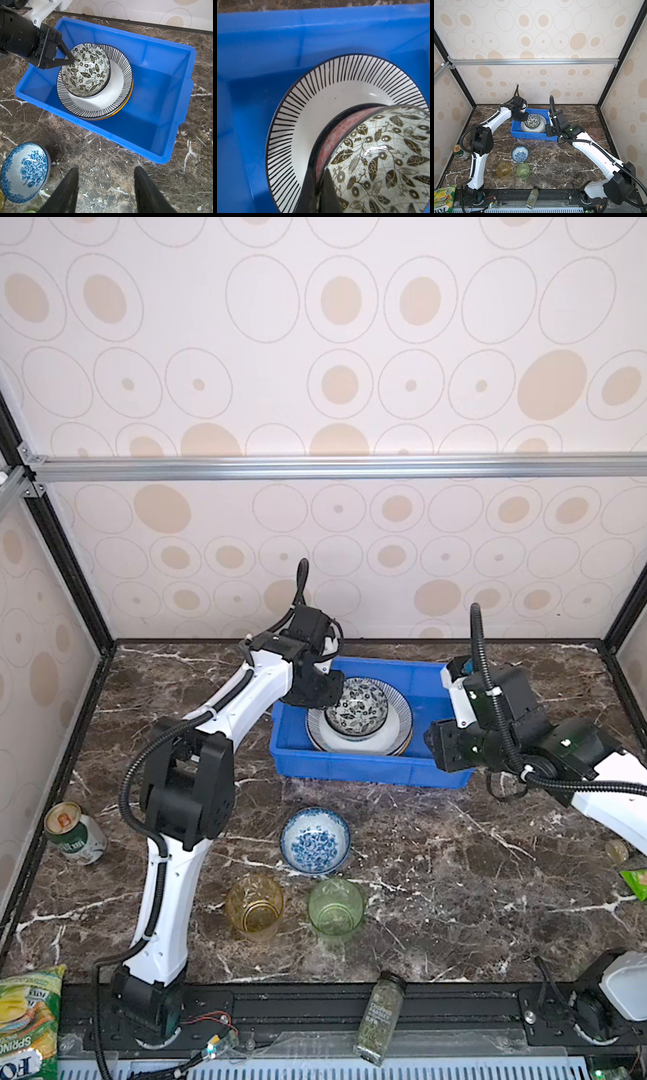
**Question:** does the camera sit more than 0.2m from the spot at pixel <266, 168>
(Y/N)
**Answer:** N

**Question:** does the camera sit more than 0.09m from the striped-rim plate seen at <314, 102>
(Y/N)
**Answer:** Y

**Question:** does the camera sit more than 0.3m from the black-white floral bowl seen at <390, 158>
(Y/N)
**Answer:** N

